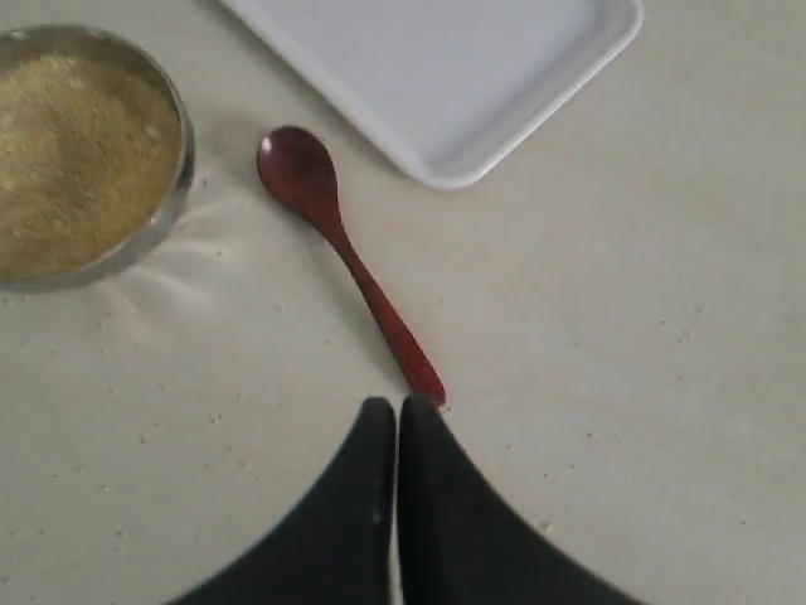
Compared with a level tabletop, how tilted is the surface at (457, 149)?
approx. 4°
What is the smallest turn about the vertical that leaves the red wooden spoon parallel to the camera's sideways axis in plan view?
approx. 63°
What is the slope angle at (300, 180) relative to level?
approx. 11°
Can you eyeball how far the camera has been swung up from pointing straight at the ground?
approx. 14°
